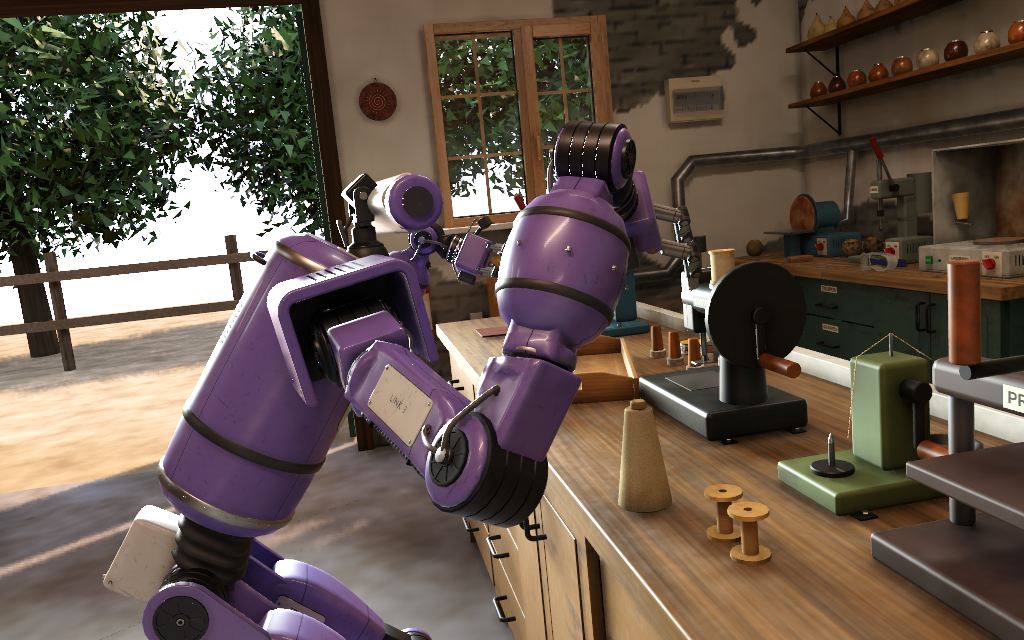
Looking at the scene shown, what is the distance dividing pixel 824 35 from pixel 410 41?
84.03 inches

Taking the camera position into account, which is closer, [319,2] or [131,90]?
[319,2]

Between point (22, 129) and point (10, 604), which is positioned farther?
point (22, 129)

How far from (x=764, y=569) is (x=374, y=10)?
154.70 inches

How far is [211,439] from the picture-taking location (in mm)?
1126

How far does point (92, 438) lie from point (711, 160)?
4.373m

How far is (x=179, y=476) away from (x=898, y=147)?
12.515 ft

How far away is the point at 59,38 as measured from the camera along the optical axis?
27.645ft

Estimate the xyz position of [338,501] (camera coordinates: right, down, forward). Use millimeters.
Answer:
(-800, 837, 3629)

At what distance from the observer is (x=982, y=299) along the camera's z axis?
2.632m

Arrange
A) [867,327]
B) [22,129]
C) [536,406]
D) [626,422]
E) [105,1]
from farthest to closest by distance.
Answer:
[22,129]
[105,1]
[867,327]
[626,422]
[536,406]

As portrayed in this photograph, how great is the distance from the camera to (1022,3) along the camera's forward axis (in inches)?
122.36

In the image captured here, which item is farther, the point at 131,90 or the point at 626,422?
the point at 131,90

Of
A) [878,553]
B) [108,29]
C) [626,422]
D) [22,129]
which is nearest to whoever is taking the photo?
[878,553]

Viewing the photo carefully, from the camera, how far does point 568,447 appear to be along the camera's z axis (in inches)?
51.74

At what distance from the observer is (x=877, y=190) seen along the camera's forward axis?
350.0 centimetres

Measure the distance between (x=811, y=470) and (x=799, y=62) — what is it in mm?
4214

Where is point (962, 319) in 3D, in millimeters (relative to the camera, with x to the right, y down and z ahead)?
(375, 0, 654)

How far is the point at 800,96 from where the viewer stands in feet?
15.295

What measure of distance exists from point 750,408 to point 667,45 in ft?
11.995

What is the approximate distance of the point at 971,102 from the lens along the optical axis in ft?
11.213

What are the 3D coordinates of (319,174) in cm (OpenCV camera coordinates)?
(-107.6, -81.4, 439.8)

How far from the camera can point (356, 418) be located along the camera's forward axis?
4.356 meters
